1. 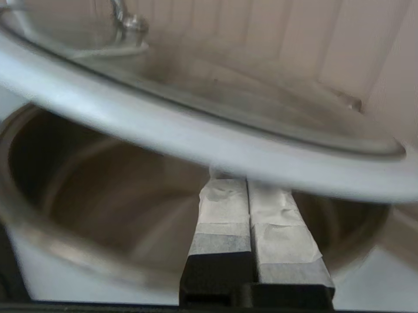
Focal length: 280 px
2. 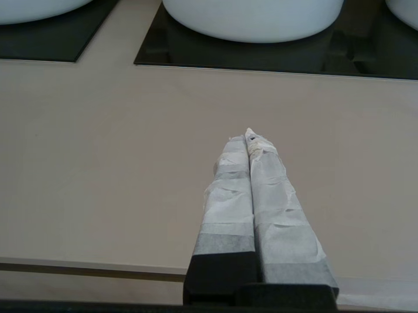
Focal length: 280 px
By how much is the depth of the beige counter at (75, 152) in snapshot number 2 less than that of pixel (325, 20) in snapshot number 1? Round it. 6cm
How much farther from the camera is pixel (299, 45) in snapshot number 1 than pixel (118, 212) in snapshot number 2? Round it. 14cm
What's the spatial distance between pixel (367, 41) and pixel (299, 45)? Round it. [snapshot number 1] 9cm
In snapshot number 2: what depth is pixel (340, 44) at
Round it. 40cm
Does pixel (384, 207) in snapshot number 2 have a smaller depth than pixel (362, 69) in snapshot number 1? yes
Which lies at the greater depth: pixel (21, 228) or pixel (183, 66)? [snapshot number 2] pixel (183, 66)
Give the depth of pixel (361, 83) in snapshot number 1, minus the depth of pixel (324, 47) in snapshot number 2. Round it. -6cm
